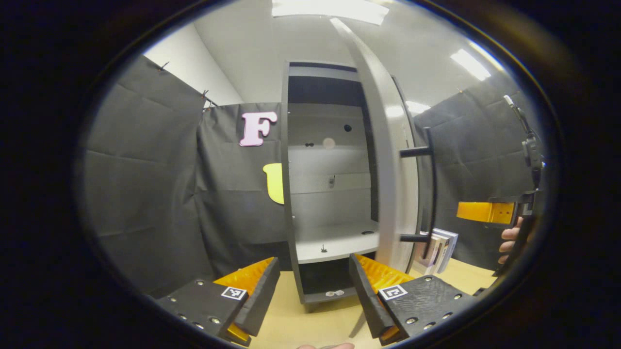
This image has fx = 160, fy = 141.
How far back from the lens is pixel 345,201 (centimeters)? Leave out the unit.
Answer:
74.5
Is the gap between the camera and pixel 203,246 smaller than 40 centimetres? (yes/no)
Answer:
no
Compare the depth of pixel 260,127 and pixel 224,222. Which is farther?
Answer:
pixel 260,127
